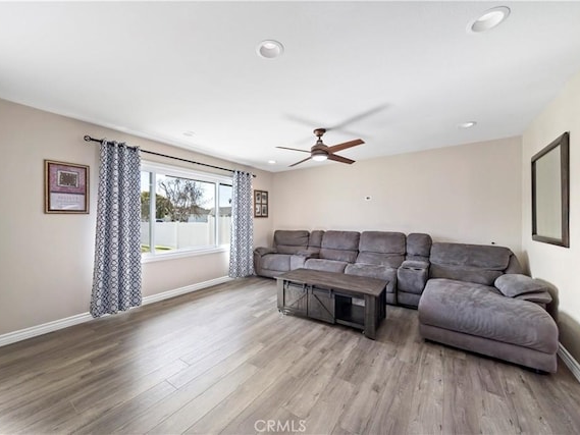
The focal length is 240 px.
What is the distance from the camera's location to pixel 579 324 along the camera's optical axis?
2.11m

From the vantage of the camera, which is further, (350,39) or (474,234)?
(474,234)

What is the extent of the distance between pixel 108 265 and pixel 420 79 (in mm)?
3940

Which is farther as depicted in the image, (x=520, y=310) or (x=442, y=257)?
(x=442, y=257)

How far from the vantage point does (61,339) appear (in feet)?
8.10

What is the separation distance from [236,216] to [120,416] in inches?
143

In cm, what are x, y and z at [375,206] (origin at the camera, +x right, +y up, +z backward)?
(167, 22, -492)

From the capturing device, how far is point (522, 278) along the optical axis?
2.75 m

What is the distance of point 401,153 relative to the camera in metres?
4.59

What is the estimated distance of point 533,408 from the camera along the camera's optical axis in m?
1.77

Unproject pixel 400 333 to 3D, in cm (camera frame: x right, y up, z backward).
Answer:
(125, -133, -287)

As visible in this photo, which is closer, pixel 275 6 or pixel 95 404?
pixel 275 6

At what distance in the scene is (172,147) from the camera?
12.7 feet

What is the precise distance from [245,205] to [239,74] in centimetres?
330

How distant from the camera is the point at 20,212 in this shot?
243 cm

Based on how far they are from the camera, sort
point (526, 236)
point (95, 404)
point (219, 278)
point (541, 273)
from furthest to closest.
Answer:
point (219, 278), point (526, 236), point (541, 273), point (95, 404)

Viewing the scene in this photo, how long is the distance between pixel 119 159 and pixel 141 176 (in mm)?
419

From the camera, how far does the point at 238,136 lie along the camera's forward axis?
352cm

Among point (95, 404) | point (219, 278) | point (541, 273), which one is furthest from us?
point (219, 278)

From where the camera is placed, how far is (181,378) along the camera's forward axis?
1946 millimetres

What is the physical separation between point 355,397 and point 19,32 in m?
3.37

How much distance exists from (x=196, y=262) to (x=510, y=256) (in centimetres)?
478

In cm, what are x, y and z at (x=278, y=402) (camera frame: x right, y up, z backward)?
(-9, -131, -173)
